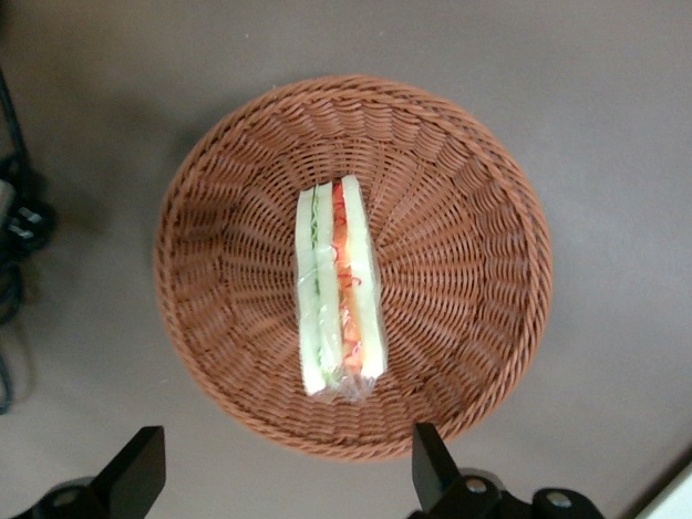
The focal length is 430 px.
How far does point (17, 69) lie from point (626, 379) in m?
0.573

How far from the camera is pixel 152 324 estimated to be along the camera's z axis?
15.76 inches

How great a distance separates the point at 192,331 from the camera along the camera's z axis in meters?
0.347

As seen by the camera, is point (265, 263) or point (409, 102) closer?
point (409, 102)

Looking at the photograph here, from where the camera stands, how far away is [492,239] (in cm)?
32.7

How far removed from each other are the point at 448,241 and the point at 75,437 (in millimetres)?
422

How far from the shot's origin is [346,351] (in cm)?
25.3

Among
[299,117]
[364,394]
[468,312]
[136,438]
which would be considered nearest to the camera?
[136,438]

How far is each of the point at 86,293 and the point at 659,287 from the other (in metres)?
0.497

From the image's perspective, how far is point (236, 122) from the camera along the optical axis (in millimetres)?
293

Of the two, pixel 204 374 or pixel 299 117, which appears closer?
pixel 299 117

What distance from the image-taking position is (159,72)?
0.346m

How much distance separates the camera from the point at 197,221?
0.333m

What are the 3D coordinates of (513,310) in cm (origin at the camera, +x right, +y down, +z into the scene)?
(12.4, 3.8, 31.6)

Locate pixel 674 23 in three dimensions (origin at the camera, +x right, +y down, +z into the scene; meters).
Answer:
(0.230, -0.165, 0.298)

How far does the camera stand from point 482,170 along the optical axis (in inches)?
11.45

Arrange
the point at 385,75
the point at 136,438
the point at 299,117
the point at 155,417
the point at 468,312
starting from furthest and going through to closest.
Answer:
1. the point at 155,417
2. the point at 468,312
3. the point at 385,75
4. the point at 299,117
5. the point at 136,438

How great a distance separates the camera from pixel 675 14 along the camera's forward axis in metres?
0.297

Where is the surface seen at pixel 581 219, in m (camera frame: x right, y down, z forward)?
(0.186, -0.031, 0.335)

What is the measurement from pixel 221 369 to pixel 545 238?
0.269m

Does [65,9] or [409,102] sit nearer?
[409,102]

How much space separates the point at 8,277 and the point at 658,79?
56.3 centimetres

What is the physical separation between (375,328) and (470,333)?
0.127m
